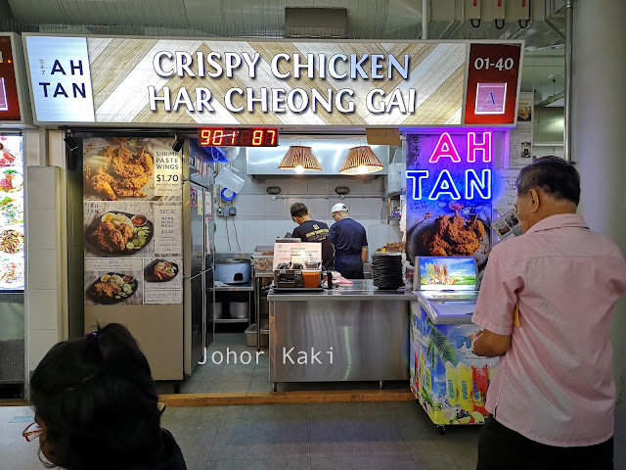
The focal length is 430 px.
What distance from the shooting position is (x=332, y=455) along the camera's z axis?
10.5 ft

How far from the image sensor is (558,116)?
6.74 meters

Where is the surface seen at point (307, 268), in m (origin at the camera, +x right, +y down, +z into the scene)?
(-0.06, 0.36, 4.54)

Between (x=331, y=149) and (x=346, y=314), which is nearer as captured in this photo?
(x=346, y=314)

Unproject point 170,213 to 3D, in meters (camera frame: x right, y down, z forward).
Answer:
(-1.41, -0.21, 4.25)

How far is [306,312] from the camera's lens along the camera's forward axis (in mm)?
4250

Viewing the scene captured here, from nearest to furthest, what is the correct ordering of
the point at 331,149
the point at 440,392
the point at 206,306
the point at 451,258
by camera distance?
1. the point at 440,392
2. the point at 451,258
3. the point at 206,306
4. the point at 331,149

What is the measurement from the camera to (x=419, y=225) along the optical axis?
4.36m

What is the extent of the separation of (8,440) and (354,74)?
4.18 meters

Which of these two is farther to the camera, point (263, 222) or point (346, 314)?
point (263, 222)

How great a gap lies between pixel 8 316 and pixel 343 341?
3.35 meters

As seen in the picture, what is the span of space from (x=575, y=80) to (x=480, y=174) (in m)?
1.14

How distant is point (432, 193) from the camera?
170 inches

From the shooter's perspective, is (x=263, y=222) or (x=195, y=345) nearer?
(x=195, y=345)

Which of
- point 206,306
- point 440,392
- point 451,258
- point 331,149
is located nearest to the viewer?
point 440,392

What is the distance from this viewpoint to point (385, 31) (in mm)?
4719

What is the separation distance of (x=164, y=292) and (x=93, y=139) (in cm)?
164

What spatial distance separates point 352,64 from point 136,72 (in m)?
1.92

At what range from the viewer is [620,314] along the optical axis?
3764 mm

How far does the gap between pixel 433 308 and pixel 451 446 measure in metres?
1.05

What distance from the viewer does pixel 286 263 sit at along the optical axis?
4.56 m

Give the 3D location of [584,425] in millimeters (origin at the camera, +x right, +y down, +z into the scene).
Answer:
(950, 666, 1506)

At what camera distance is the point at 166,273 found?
4.27 meters
